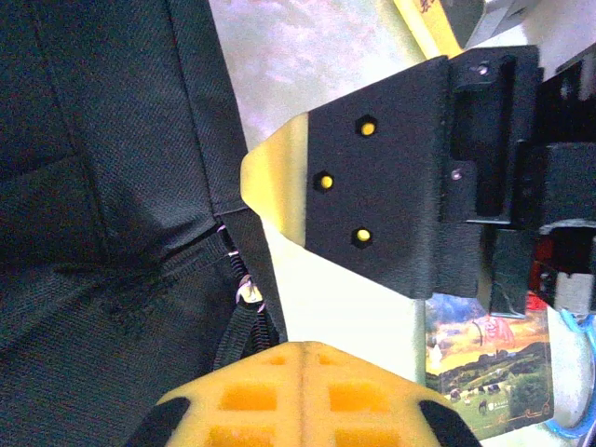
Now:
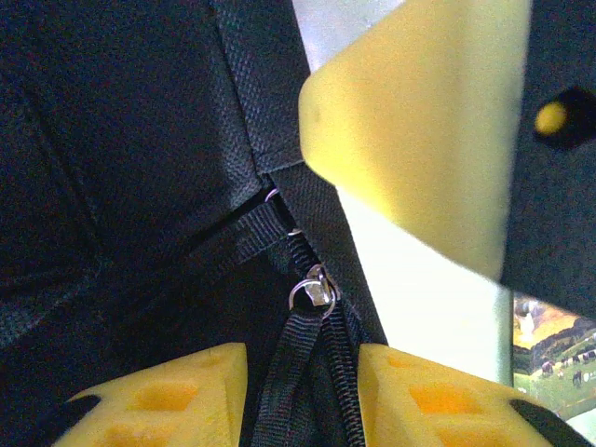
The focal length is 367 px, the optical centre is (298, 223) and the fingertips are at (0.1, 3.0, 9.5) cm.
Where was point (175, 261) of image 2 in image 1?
[157, 264]
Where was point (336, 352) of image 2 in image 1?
[259, 339]
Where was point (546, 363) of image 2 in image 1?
[453, 390]
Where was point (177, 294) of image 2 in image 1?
[155, 288]
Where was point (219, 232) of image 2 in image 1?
[186, 249]
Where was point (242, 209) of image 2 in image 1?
[203, 235]
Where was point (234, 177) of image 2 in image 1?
[199, 216]
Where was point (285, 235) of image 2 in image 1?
[228, 253]
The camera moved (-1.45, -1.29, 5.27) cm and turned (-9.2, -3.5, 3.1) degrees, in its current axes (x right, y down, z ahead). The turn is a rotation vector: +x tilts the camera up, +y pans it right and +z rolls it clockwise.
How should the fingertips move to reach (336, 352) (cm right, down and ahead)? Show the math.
Same point in image 1: (259, 339)
Lens distortion: small
Without the rotation = (259, 339) rotated by (9.2, 3.5, -3.1) degrees = (287, 278)
Disparity in y = 278 - 352 = -74 px
Pixels from centre = 278 - 223 = 55 px
Depth = (focal length * move down - pixels from centre * move ahead) / disparity = (367 * (-1.29) - 55 * 5.27) / (-74) = (-473.43 - 289.85) / (-74) = -763.28 / (-74) = 10.3 cm
Right of the camera = (x - centre x) * depth / focal length = (336 - 298) * 10.3 / 367 = 1.1 cm
Down from the camera = (y - centre y) * depth / focal length = (352 - 223) * 10.3 / 367 = 3.6 cm
From the fingertips = (right, down, depth) - fingertips = (1.1, 3.6, 10.3) - (0.1, 3.0, 9.5) = (1.0, 0.6, 0.8) cm
Between the fingers? yes
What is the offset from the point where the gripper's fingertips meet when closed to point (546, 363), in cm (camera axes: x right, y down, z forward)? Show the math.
Same point in image 1: (453, 390)
Lens distortion: small
Without the rotation = (453, 390) rotated by (9.2, 3.5, -3.1) degrees = (478, 318)
Disparity in x = 478 - 546 = -68 px
Pixels from centre = 478 - 298 = 180 px
Depth = (focal length * move right - pixels from centre * move ahead) / disparity = (367 * (-1.45) - 180 * 5.27) / (-68) = (-532.15 - 948.6) / (-68) = -1480.75 / (-68) = 21.8 cm
Right of the camera ~ 14.9 cm
Down from the camera ~ 8.5 cm
From the fingertips = (right, down, depth) - fingertips = (14.9, 8.5, 21.8) - (0.1, 3.0, 9.5) = (14.8, 5.5, 12.3) cm
Between the fingers? no
